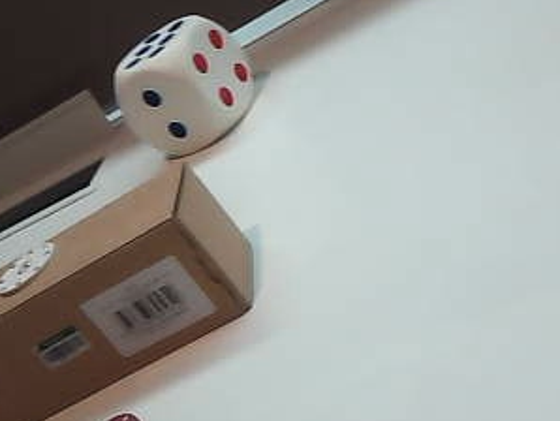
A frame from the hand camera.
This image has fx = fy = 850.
<question>Which has more distance from the camera: the surface at (228, 192) or the surface at (532, 207)?</question>
<answer>The surface at (228, 192).</answer>
<question>Which has more distance from the camera: the surface at (403, 4) or the surface at (528, 339)?</question>
<answer>The surface at (403, 4).</answer>
<question>Which has more distance from the camera: the surface at (335, 232) or the surface at (371, 307)?</question>
<answer>The surface at (335, 232).</answer>
<question>At what distance from the camera does the surface at (61, 292) appear? Give it in centimeters.</question>
<answer>Approx. 43.6 centimeters.</answer>
